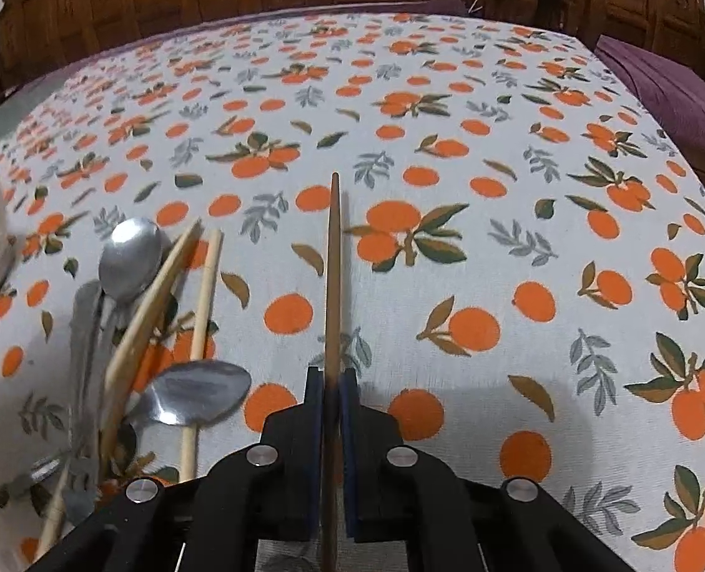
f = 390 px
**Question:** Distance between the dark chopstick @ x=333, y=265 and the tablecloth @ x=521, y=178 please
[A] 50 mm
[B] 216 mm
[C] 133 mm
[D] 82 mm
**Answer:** [C]

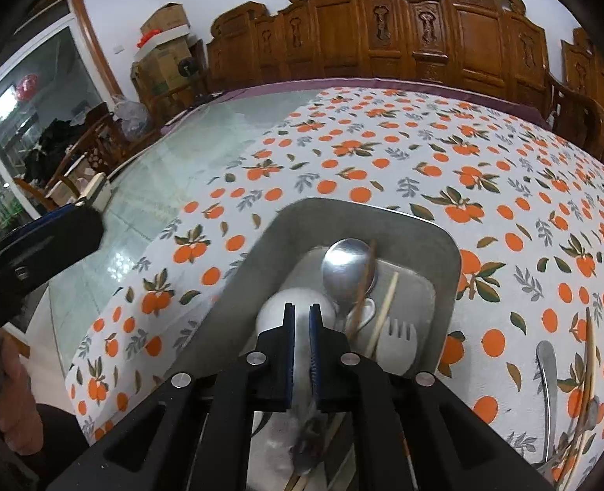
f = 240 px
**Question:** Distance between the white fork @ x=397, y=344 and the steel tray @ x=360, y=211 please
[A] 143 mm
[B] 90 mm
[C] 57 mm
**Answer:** [B]

